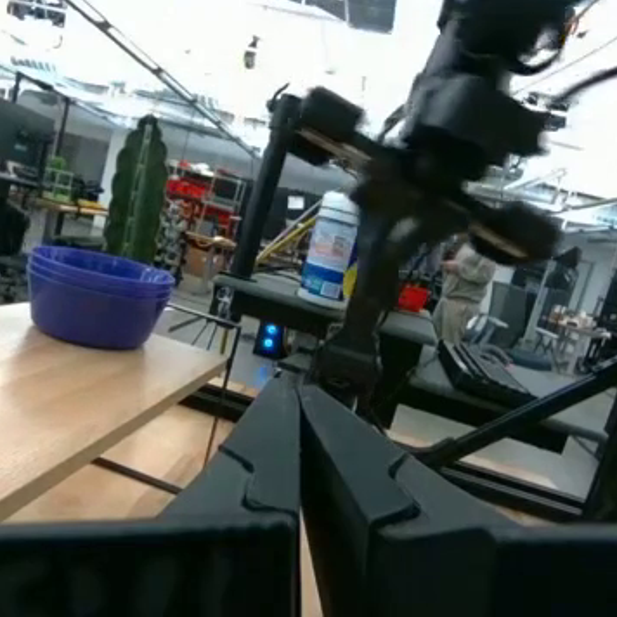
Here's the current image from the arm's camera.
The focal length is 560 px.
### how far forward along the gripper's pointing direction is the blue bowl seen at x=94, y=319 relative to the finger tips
30.9 cm

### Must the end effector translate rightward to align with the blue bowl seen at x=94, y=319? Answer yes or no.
no

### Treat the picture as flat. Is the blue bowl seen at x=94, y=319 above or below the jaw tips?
above

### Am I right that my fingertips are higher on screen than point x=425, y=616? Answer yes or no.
yes

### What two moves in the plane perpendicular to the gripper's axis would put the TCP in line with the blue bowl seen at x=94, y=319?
left: 13.2 cm, then down: 9.9 cm

